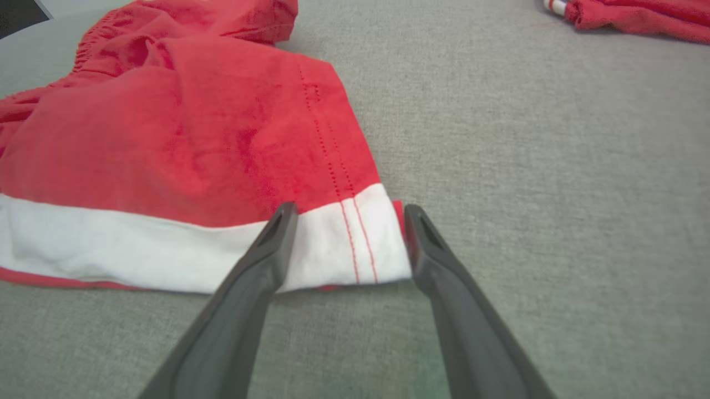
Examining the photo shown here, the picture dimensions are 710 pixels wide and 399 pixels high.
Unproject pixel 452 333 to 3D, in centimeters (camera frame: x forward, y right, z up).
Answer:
(6.6, 2.4, -3.4)

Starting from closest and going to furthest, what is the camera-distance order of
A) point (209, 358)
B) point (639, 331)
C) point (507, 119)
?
point (209, 358), point (639, 331), point (507, 119)

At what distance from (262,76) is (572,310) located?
154 mm

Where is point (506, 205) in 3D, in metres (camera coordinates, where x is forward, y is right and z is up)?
(0.113, 0.064, -0.004)

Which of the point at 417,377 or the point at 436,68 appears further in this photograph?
the point at 436,68

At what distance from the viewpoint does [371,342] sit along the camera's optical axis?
93mm

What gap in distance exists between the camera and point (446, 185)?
0.120 metres

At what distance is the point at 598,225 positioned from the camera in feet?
0.345

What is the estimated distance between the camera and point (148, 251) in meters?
0.110

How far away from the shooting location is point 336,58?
18.3 centimetres

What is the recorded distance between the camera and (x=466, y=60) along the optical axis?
170 mm

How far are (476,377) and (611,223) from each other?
0.095m

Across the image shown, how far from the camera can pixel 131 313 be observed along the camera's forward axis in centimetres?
11.0

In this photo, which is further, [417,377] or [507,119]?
[507,119]

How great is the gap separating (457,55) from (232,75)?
13.9 centimetres

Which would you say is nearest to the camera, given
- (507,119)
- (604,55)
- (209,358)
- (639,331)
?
(209,358)

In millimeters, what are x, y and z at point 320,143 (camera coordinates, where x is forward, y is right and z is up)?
(115, -14, 23)

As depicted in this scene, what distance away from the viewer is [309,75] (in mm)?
130

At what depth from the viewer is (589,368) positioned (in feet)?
0.270

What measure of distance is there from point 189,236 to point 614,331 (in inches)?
6.26

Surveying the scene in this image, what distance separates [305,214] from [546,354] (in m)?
0.095

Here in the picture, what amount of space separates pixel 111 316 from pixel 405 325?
12.2 centimetres

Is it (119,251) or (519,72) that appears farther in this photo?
(519,72)
